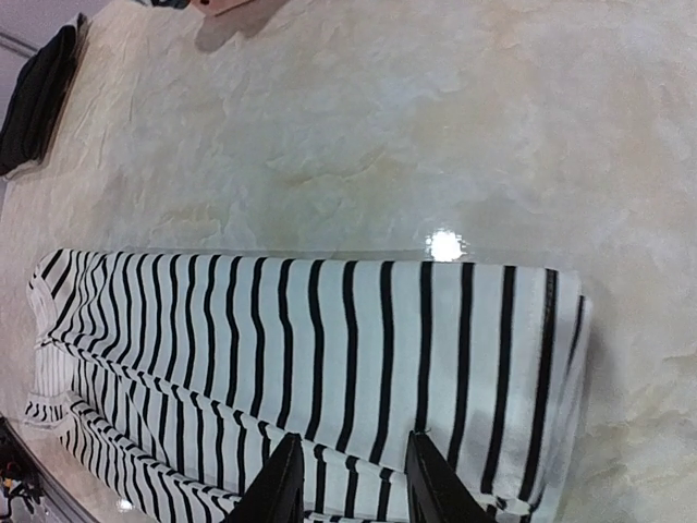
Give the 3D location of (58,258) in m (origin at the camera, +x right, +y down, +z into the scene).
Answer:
(-0.298, -0.001, 0.298)

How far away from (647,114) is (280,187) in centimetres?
20.9

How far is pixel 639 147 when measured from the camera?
13.7cm

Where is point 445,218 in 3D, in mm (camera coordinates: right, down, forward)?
(46, -20, 173)

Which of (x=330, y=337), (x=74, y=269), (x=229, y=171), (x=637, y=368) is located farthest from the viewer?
(x=74, y=269)

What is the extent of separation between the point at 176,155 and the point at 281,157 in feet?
0.338

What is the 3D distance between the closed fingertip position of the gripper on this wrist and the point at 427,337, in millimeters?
81

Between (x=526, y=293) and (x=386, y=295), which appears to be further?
(x=386, y=295)

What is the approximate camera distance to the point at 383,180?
188 millimetres

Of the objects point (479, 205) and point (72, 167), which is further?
point (72, 167)

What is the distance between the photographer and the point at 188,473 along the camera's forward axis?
0.716 ft

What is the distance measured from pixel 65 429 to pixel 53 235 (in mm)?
225

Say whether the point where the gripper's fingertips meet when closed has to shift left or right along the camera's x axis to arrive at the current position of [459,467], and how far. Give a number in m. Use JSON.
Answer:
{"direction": "right", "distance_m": 0.048}

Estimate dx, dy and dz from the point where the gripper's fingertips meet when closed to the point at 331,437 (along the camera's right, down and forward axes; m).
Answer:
(-0.011, 0.039, 0.085)

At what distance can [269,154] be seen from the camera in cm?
22.1

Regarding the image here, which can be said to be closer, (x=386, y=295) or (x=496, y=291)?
(x=496, y=291)

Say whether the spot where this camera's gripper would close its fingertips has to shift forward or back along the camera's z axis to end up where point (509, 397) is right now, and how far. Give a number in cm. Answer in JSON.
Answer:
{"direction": "forward", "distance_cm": 4.8}

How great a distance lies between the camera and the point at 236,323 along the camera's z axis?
0.680 feet

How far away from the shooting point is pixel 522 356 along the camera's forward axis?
0.458 feet

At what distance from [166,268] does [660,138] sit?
0.304 metres

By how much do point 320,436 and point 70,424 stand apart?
0.313 meters

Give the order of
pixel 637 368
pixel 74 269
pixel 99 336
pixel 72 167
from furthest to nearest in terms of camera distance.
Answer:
pixel 72 167
pixel 74 269
pixel 99 336
pixel 637 368

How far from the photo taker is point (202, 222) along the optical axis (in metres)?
0.237

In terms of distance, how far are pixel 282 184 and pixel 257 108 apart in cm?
6.4

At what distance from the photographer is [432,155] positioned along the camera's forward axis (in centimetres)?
17.9

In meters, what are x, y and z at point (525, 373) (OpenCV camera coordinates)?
(0.073, 0.047, 0.138)

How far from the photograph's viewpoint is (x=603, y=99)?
0.146 metres
